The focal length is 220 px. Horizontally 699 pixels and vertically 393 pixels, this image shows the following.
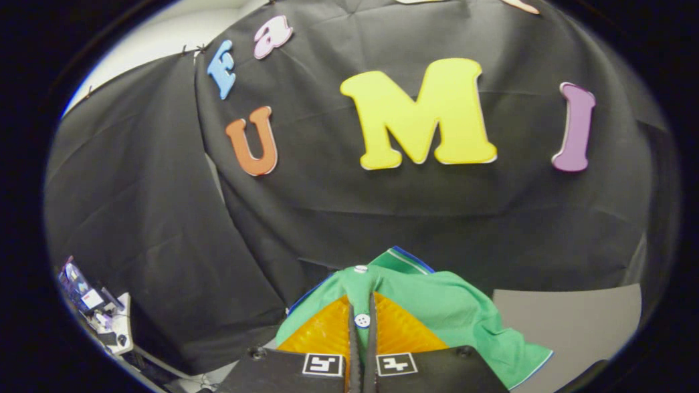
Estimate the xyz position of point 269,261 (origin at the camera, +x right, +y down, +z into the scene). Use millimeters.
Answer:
(-464, 419, 1126)

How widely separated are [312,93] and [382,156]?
318mm

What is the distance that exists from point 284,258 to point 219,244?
38.1 centimetres

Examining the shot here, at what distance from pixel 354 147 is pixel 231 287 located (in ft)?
3.678

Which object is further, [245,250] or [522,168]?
[245,250]

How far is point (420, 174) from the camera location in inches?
22.19

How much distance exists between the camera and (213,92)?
2.646ft

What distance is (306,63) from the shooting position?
1.776 ft

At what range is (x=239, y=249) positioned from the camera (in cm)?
104.5

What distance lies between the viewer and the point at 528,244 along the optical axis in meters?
0.468

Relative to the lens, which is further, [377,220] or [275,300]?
[275,300]

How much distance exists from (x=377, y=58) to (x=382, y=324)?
0.617 meters

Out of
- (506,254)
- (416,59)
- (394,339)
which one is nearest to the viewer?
(394,339)

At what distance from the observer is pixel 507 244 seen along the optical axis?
1.665 feet

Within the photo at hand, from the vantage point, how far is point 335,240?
2.739 feet

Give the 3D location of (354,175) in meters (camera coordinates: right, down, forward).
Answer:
(0.016, -0.074, 0.658)

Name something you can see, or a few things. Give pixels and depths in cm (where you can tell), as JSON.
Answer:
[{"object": "grey table", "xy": [574, 327]}, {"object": "green shirt", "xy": [459, 307]}, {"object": "black cloth wall", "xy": [400, 213], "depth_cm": 64.4}]

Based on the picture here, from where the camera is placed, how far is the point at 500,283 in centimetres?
55.0
